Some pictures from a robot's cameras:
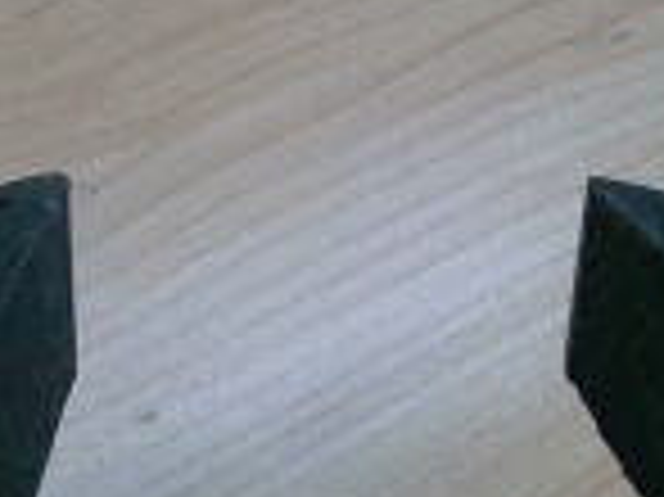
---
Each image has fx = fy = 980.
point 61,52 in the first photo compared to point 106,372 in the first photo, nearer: Point 106,372 in the first photo.
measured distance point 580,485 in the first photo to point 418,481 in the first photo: 0.029 m.
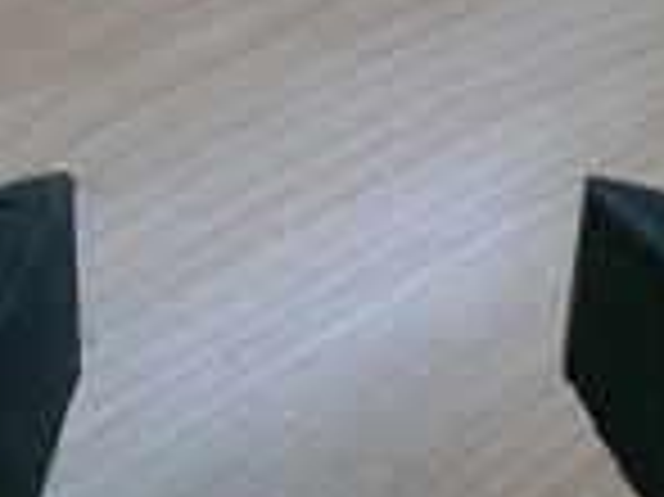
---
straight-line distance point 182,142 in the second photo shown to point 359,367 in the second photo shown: 0.059 m.
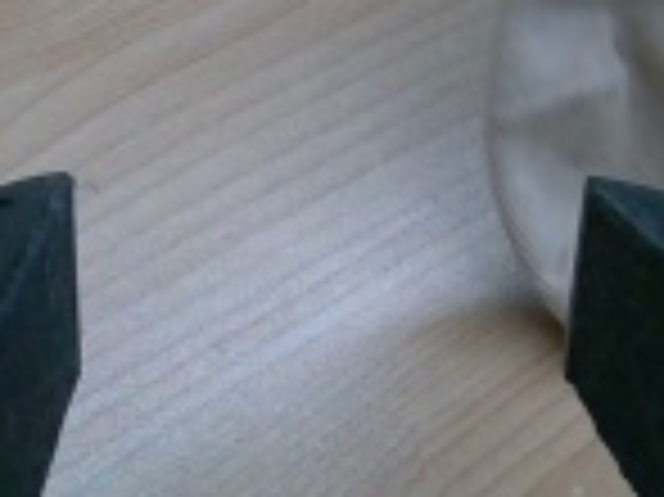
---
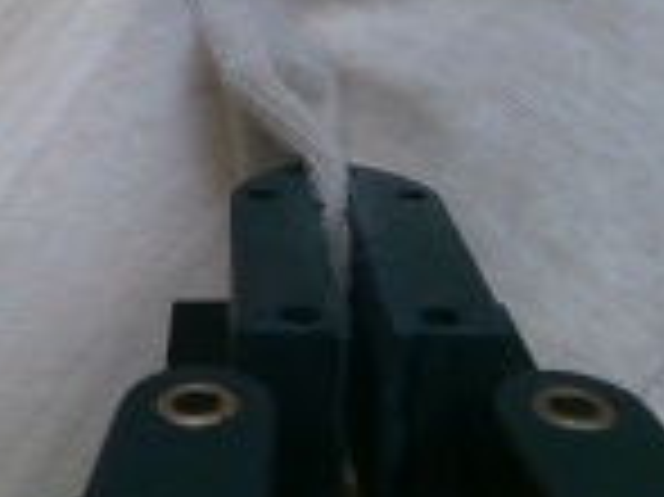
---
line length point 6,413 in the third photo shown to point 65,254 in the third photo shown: 0.024 m.
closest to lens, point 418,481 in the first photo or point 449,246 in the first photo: Point 418,481 in the first photo.
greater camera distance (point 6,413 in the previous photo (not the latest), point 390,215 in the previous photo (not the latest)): Point 390,215 in the previous photo (not the latest).
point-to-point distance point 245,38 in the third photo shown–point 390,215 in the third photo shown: 0.054 m.
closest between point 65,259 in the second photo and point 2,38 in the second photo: Point 65,259 in the second photo.
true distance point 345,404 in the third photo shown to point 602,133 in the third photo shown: 0.065 m.
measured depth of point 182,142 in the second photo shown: 0.196 m.
